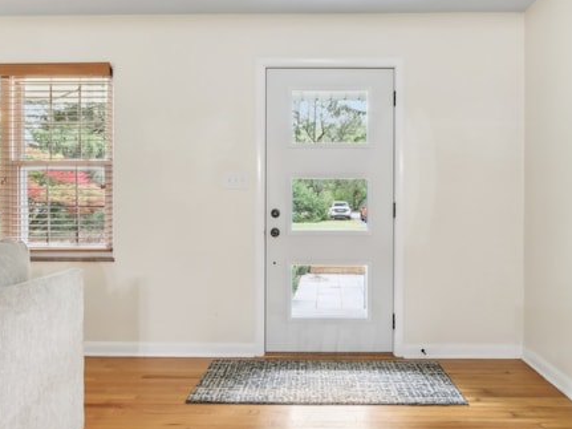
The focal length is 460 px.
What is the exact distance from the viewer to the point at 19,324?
1.69 m

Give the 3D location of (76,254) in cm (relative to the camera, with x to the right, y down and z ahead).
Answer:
(-145, 27, 337)

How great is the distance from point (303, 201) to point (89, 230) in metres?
1.51

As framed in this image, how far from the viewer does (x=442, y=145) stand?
10.2ft

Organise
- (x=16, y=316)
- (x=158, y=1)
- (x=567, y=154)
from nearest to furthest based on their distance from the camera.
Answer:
(x=16, y=316)
(x=567, y=154)
(x=158, y=1)

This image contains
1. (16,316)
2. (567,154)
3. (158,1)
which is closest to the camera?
(16,316)

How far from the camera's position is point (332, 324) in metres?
3.27

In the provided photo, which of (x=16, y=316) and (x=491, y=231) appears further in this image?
(x=491, y=231)

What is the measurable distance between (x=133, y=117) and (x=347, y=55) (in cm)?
154

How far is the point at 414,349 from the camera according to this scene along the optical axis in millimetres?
3175

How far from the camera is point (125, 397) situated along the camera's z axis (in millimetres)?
2681

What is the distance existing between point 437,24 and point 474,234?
1.47 meters

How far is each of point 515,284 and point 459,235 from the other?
0.51 m

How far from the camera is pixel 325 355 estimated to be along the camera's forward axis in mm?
3227

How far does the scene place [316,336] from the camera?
3.28m

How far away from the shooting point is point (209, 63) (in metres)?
3.24

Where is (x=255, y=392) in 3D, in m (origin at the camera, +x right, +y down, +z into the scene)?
(-0.17, 1.00, 2.67)

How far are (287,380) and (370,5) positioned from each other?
2.41 m

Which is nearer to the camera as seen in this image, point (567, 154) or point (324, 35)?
point (567, 154)

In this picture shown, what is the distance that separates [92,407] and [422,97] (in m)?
2.72

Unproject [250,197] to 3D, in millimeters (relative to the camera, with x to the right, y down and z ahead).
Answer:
(-242, -121, 3244)

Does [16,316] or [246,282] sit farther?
[246,282]

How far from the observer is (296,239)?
3.27 m
